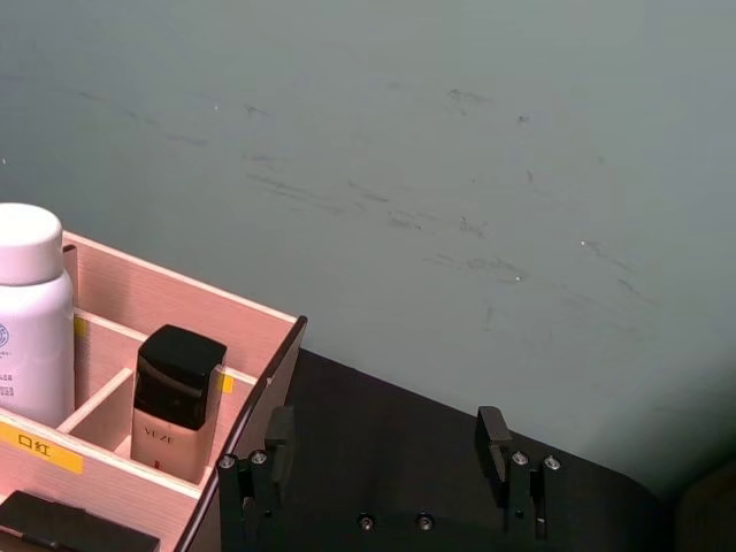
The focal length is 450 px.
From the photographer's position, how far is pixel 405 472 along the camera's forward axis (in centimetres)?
38.0

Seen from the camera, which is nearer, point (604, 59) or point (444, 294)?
point (604, 59)

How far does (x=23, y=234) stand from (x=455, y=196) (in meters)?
0.308

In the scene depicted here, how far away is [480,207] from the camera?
39.6cm

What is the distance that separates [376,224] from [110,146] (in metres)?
0.282

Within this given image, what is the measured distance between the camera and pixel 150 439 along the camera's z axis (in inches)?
9.48

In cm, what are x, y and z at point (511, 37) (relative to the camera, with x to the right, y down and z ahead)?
(10.9, -17.9, 33.7)

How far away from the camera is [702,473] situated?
459mm

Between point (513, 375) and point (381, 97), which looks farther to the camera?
point (513, 375)

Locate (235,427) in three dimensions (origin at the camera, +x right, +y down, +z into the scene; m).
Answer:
(-0.062, 0.072, 0.216)

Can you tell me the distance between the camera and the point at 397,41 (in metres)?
0.356

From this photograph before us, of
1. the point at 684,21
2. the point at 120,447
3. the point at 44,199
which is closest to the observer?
the point at 120,447

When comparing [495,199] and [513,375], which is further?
[513,375]

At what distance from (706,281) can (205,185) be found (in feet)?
1.515

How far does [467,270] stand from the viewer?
0.423 metres

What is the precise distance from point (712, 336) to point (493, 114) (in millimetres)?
277

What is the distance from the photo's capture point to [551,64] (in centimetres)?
33.9

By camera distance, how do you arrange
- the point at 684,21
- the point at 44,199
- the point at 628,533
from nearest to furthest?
the point at 684,21, the point at 628,533, the point at 44,199

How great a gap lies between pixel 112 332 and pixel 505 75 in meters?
0.328

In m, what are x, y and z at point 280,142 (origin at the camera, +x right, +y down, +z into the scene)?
(-0.078, -0.123, 0.413)

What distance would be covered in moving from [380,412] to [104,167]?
376 millimetres

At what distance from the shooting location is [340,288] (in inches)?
18.14

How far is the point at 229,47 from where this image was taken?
38.8 centimetres
